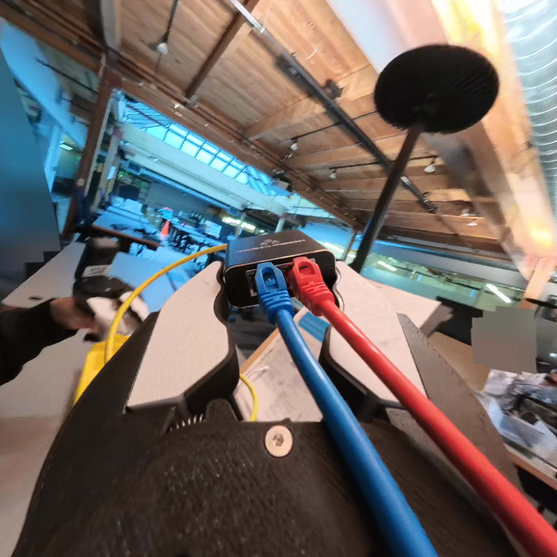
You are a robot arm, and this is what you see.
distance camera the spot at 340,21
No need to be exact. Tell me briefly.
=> About 2.3 metres.
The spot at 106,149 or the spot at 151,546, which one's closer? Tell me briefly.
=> The spot at 151,546 is nearer the lens.
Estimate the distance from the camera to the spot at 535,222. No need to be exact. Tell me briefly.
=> It's 3.5 metres away.
